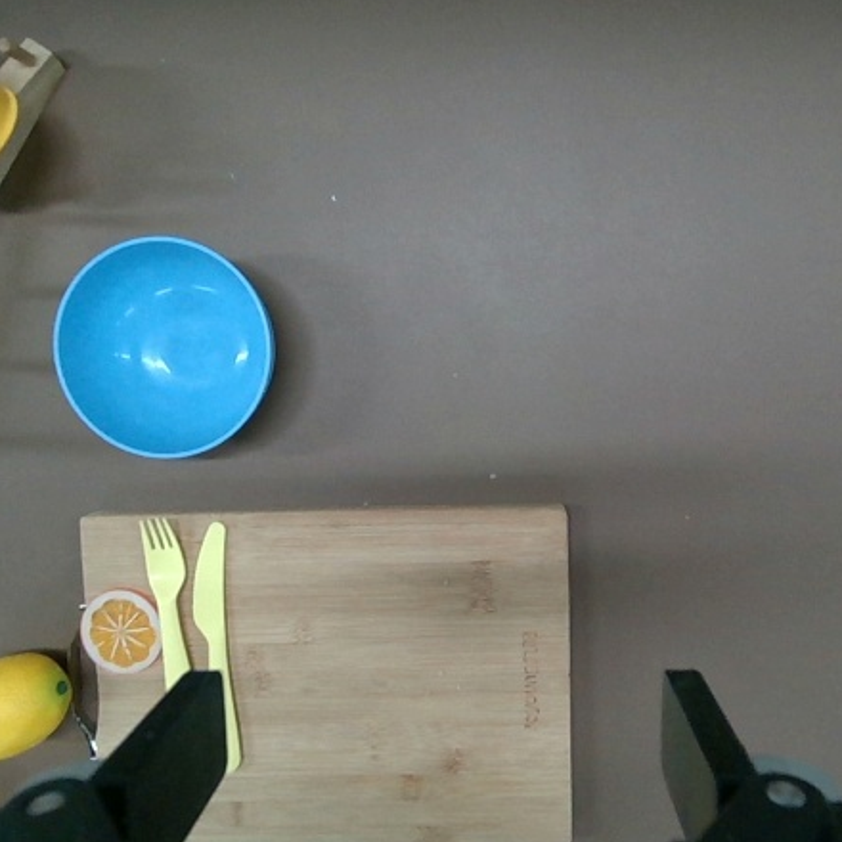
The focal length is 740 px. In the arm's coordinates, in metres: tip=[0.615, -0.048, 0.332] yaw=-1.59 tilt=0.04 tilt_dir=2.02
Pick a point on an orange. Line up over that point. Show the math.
Orange: pixel (123, 642)
Where the gripper would land: (497, 445)
Error right in the image ≈ -0.253 m
Error up in the image ≈ -0.127 m
Image right, in the arm's axes = (cos(yaw), sin(yaw)) = (cos(-1.59), sin(-1.59)) = (-0.019, -1.000)
Image up, in the arm's axes = (-sin(yaw), cos(yaw)) = (1.000, -0.019)
Move = error right · image right + error up · image up = -0.253 · (-0.019, -1.000) + (-0.127) · (1.000, -0.019) = (-0.122, 0.255) m
New position = tip + move = (0.615, -0.048) + (-0.122, 0.255) = (0.493, 0.207) m
Distance to move = √((-0.122)² + 0.255²) = 0.283 m
Lined up before the move (within 0.02 m)? 0.283 ≥ 0.02, so no
